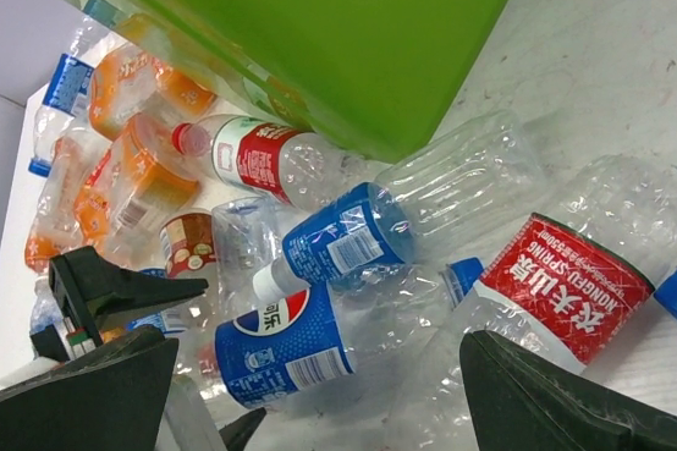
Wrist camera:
A person stands in front of the camera, facing it. Which of their hands, right or left, is farther from the bottle located at (563, 285)? -> right
Say the bottle located at (563, 285) is blown leftward. Does it drift toward the edge or the middle of the image? -> the middle
